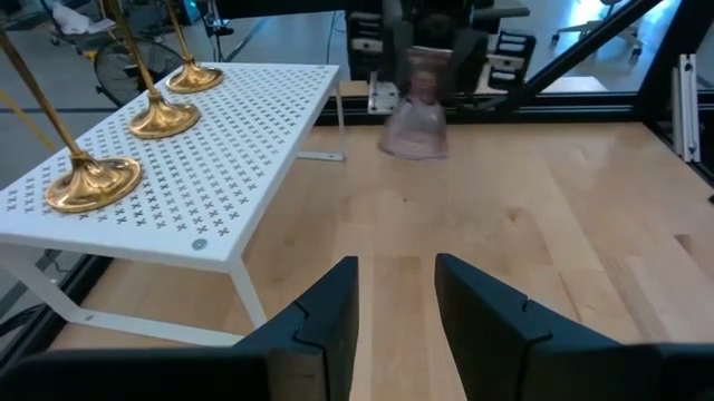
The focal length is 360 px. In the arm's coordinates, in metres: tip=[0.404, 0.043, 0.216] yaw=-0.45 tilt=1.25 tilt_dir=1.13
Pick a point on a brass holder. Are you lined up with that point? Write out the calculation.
Brass holder: at (100, 179)
Spot straight below the gripper: below the picture
Offset right in the picture: about -0.209 m
Offset up in the picture: about 0.151 m
Picture right, in the arm's axes = (cos(yaw), sin(yaw)) = (cos(-0.45), sin(-0.45)) = (0.900, -0.435)
Picture up, in the arm's axes = (-sin(yaw), cos(yaw)) = (0.435, 0.900)
Move = offset right * picture right + offset up * picture up = -0.209 * (0.900, -0.435) + 0.151 * (0.435, 0.900) = (-0.122, 0.227) m
Goal = tip + move = (0.404, 0.043) + (-0.122, 0.227) = (0.282, 0.270) m
Length of the move = sqrt((-0.122)^2 + 0.227^2) = 0.258 m
Lined up (within 0.02 m)? 0.258 >= 0.02, so no
